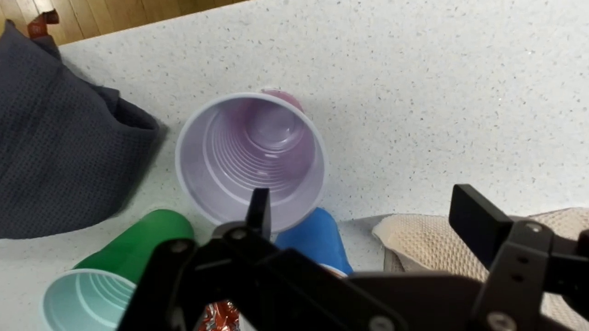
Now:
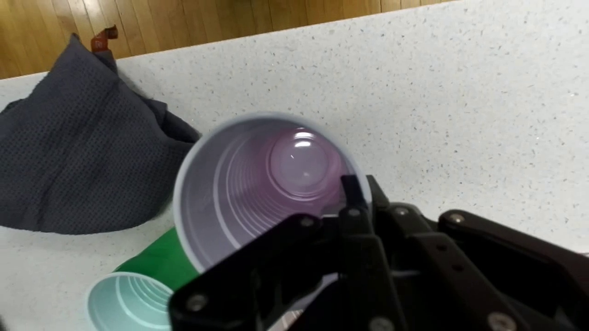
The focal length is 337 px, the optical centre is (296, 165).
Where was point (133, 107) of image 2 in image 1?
[81, 95]
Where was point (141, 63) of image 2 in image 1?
[87, 48]
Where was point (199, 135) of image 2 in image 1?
[156, 121]
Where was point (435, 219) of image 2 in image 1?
[407, 190]
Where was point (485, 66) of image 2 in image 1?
[443, 29]
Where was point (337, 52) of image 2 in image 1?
[294, 23]
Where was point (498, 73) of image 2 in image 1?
[457, 35]
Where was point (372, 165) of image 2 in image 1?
[339, 139]
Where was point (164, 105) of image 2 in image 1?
[117, 92]
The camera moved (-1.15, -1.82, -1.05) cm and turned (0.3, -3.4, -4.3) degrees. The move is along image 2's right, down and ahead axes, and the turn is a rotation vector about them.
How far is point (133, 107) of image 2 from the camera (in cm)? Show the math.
Match in image 1: (81, 95)
Lens distortion: small
With the camera's turn undone = (81, 95) rotated by (-0.3, 3.4, 4.3) degrees = (114, 85)
Shift in y = 85 - 107 = -22 px
Pixels from centre = 85 - 165 = -80 px
Depth = (focal length * move down - pixels from centre * move ahead) / shift = (337 * (-1.82) - (-80) * (-1.05)) / (-22) = (-613.34 - 84) / (-22) = -697.34 / (-22) = 31.7 cm
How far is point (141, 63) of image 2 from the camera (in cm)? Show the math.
Match in image 1: (87, 48)
Lens distortion: small
With the camera's turn undone = (87, 48) rotated by (-0.3, 3.4, 4.3) degrees = (123, 40)
Shift in y = 40 - 63 = -23 px
Pixels from centre = 40 - 165 = -125 px
Depth = (focal length * move down - pixels from centre * move ahead) / shift = (337 * (-1.82) - (-125) * (-1.05)) / (-23) = (-613.34 - 131.25) / (-23) = -744.59 / (-23) = 32.4 cm
